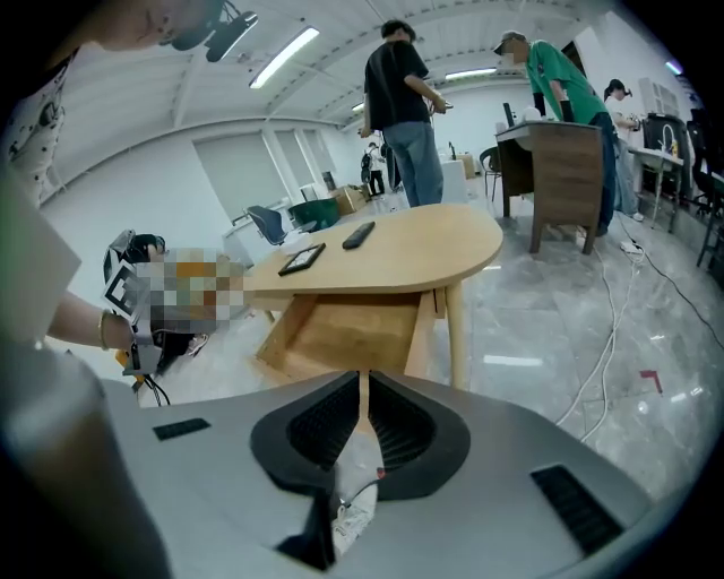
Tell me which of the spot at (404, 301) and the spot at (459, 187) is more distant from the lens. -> The spot at (459, 187)
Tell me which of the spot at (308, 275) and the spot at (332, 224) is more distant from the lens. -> The spot at (332, 224)
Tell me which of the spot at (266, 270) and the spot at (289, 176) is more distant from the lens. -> The spot at (289, 176)
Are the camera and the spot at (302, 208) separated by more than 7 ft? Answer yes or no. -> Yes
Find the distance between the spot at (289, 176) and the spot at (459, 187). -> Approx. 11.1 ft
